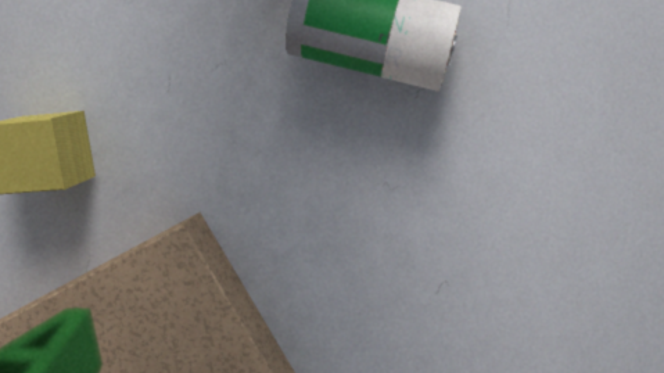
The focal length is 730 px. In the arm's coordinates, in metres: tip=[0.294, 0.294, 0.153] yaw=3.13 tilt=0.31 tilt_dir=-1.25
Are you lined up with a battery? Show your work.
Battery: pixel (372, 29)
Where the gripper would land: (430, 141)
Offset right in the image ≈ -0.023 m
Offset up in the image ≈ 0.046 m
Image right, in the arm's axes = (cos(yaw), sin(yaw)) = (cos(3.13), sin(3.13)) = (-1.000, 0.012)
Image up, in the arm's axes = (-sin(yaw), cos(yaw)) = (-0.012, -1.000)
Move = offset right × image right + offset up × image up = -0.023 × (-1.000, 0.012) + 0.046 × (-0.012, -1.000) = (0.022, -0.046) m
Target = tip + move = (0.294, 0.294) + (0.022, -0.046) = (0.316, 0.248) m
Distance to move = √(0.022² + (-0.046)²) = 0.051 m
Lined up (within 0.02 m)? 0.051 ≥ 0.02, so no
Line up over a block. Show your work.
Block: pixel (39, 153)
Where the gripper would land: (430, 141)
Offset right in the image ≈ -0.156 m
Offset up in the image ≈ -0.004 m
Image right, in the arm's axes = (cos(yaw), sin(yaw)) = (cos(3.13), sin(3.13)) = (-1.000, 0.012)
Image up, in the arm's axes = (-sin(yaw), cos(yaw)) = (-0.012, -1.000)
Move = offset right × image right + offset up × image up = -0.156 × (-1.000, 0.012) + (-0.004) × (-0.012, -1.000) = (0.156, 0.002) m
Target = tip + move = (0.294, 0.294) + (0.156, 0.002) = (0.450, 0.296) m
Distance to move = √(0.156² + 0.002²) = 0.156 m
Lined up to begin with (within 0.02 m)? 0.156 ≥ 0.02, so no
